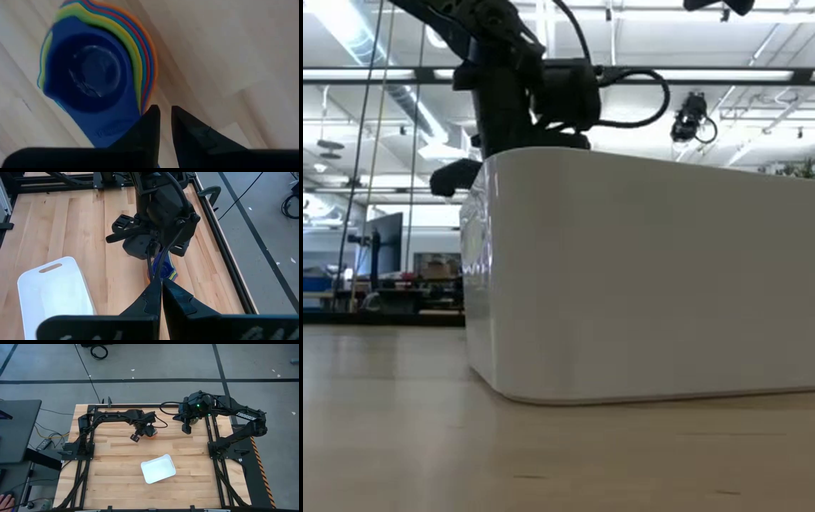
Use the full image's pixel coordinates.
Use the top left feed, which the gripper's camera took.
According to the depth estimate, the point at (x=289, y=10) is 14.7 cm from the camera.
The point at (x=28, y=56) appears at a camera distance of 18.6 cm.
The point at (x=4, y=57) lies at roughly 18.9 cm from the camera.
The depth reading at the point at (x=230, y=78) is 16.5 cm.
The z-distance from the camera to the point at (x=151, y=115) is 8.7 cm.
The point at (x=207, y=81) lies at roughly 16.8 cm from the camera.
